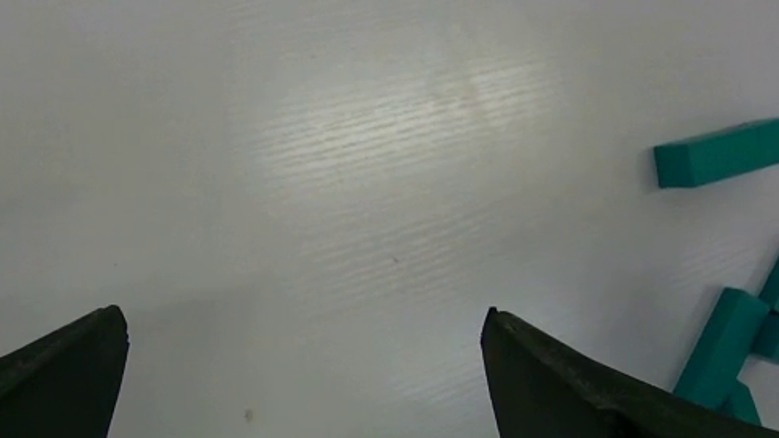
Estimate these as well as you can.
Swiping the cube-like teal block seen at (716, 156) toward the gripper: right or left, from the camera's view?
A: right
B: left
B

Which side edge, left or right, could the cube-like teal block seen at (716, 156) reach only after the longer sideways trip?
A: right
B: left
B

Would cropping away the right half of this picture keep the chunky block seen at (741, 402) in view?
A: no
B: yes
A

